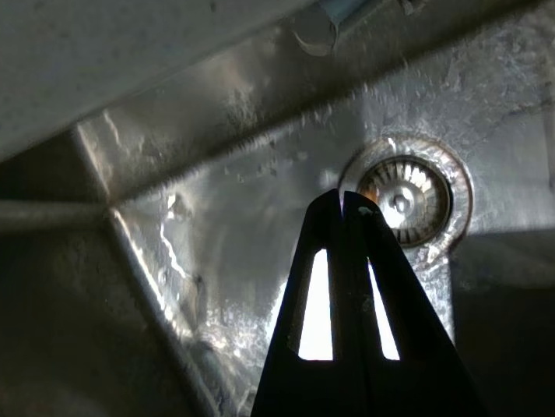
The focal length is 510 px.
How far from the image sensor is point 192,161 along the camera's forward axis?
16.68 inches

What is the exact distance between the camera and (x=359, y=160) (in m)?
0.42

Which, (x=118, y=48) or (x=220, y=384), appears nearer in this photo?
(x=118, y=48)

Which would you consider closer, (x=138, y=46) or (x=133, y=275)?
(x=138, y=46)

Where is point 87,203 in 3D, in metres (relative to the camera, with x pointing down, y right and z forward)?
(-0.003, -0.151, 0.409)

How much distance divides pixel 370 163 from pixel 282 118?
8.2 cm

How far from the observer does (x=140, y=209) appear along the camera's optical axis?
431mm

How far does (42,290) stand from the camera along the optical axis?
326 millimetres

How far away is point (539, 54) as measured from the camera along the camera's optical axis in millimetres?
412

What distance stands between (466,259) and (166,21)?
324 mm

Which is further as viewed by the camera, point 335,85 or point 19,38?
point 335,85

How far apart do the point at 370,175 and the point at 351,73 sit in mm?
85

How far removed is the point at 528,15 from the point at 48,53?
0.37 m

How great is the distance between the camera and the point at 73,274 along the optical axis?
366 mm

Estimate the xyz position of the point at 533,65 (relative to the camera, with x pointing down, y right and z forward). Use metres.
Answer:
(-0.119, 0.212, 0.412)

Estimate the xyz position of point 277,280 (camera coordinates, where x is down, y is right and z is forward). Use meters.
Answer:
(0.062, 0.000, 0.433)

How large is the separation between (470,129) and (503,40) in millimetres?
78

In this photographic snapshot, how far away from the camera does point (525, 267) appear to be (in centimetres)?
42.3

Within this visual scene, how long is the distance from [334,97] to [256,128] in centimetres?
6.9

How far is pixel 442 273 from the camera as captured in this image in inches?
16.75

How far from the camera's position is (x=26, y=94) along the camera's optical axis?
0.21m
